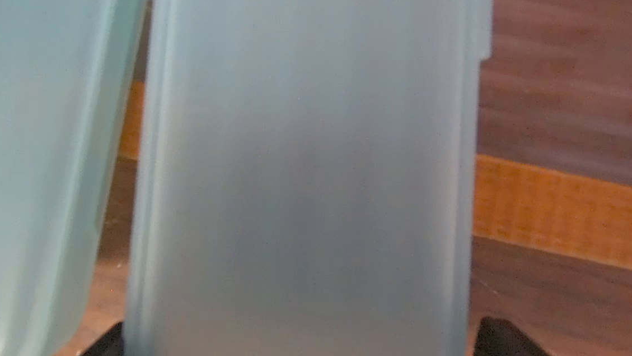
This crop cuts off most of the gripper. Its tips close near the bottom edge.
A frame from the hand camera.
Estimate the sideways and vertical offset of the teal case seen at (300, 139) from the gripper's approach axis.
Right by 1 mm / up by 48 mm.

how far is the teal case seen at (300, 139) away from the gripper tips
49 mm.

